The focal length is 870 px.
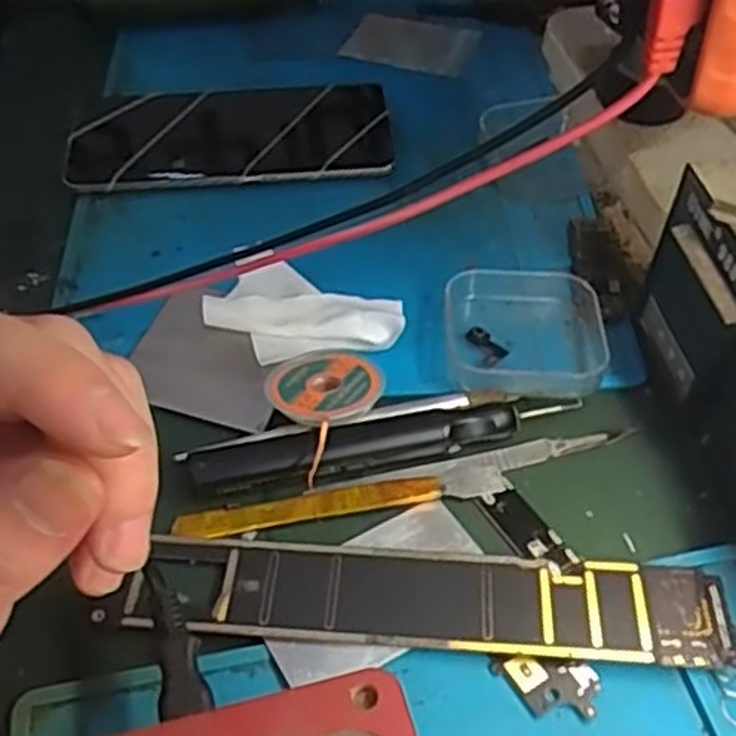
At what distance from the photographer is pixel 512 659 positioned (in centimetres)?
27.6

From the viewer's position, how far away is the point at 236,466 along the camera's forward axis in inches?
12.36

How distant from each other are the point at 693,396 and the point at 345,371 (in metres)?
0.129

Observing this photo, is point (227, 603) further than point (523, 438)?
No

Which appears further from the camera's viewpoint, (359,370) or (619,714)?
(359,370)

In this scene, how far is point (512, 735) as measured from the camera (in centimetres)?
26.5

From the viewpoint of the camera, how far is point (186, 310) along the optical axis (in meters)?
0.371

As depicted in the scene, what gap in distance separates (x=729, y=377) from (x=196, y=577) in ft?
0.631

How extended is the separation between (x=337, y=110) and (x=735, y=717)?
324 millimetres

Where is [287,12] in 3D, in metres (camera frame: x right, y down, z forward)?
(-0.050, -0.221, 0.538)

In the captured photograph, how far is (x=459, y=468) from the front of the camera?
32.7cm

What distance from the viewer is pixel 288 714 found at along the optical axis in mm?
212

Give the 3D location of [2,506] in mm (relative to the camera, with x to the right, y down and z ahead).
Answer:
(-71, 27, 167)

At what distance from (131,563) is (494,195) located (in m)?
0.287

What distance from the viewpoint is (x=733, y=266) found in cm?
28.8

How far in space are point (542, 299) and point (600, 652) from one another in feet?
0.517

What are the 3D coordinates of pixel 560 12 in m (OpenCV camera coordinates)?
(0.111, -0.205, 0.503)

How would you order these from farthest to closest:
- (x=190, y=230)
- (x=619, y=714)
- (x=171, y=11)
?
(x=171, y=11)
(x=190, y=230)
(x=619, y=714)

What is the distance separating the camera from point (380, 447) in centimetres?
32.4

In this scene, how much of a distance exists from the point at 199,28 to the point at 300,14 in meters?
0.063

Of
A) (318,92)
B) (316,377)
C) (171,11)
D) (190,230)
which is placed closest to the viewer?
(316,377)

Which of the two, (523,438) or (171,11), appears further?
(171,11)

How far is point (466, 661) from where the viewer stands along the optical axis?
10.92 inches
